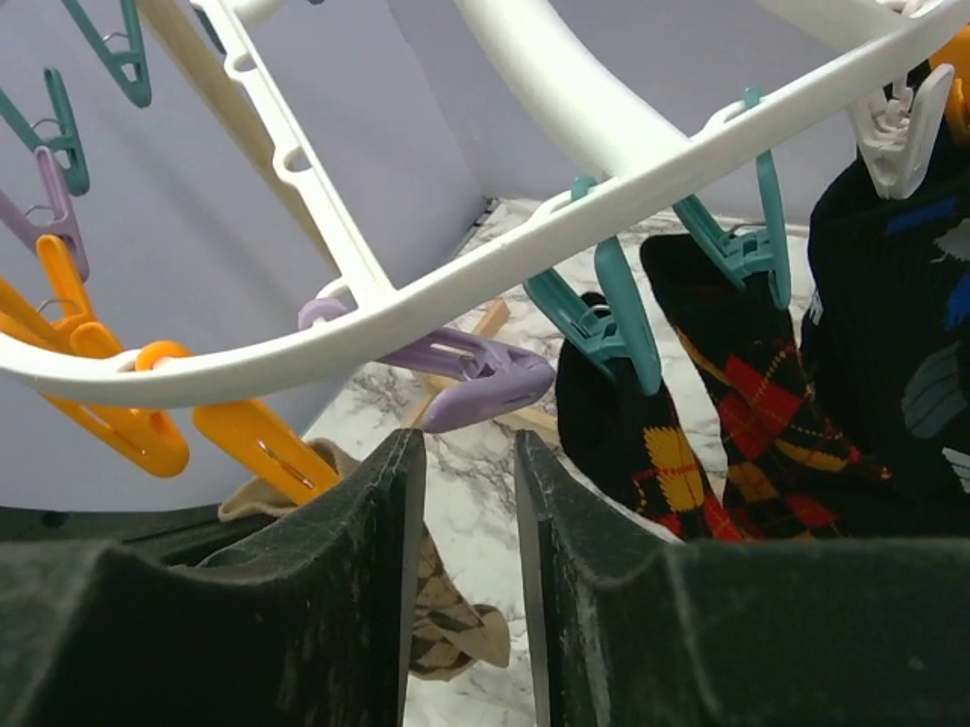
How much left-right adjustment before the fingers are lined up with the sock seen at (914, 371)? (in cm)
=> Around 20.3 cm to the right.
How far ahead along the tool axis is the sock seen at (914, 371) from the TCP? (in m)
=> 0.091 m.
